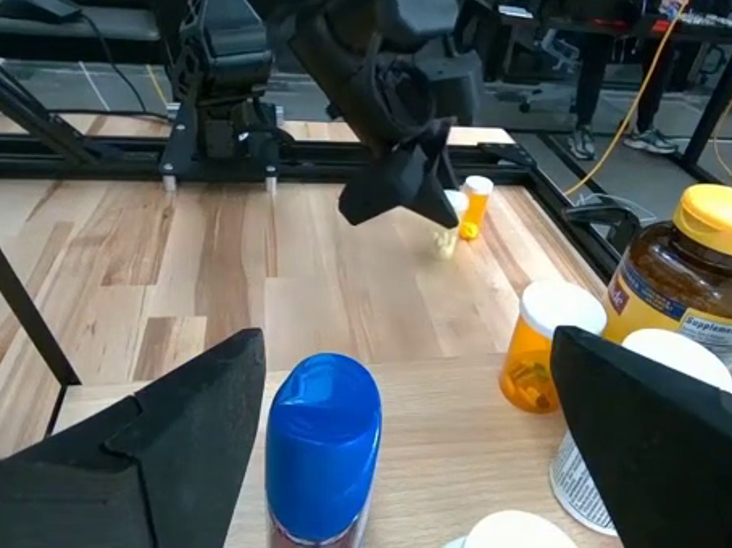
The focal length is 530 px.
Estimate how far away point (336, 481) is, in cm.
17.0
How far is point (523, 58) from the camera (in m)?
3.499
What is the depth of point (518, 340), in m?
0.292
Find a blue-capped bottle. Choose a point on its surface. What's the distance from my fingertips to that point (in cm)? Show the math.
Where the fingertips would meet: at (417, 347), depth ≈ 10.9 cm
Blue-capped bottle: at (326, 408), depth ≈ 18.2 cm
Ahead = object depth - fingertip depth = 18.2 - 10.9 = 7.3 cm
Right of the fingertips ≈ -2.5 cm
Down from the fingertips ≈ 3.4 cm
Straight-line distance = √(ahead² + right² + down²) = √(7.3² + (-2.5)² + 3.4²) = 8.4 cm
